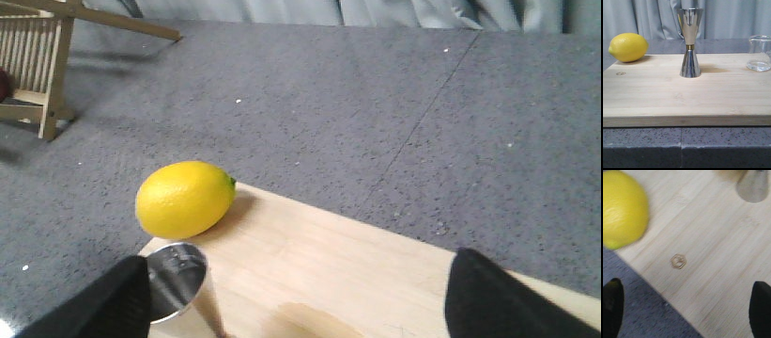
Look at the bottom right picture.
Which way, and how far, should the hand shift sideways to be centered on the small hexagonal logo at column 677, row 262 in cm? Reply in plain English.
The left/right displacement of the small hexagonal logo at column 677, row 262 relative to the tool tip is 1.0 centimeters to the left.
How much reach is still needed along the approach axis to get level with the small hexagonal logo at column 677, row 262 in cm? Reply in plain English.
Only counting the approach direction, the small hexagonal logo at column 677, row 262 is forward of the fingertip plane by 13.5 centimeters.
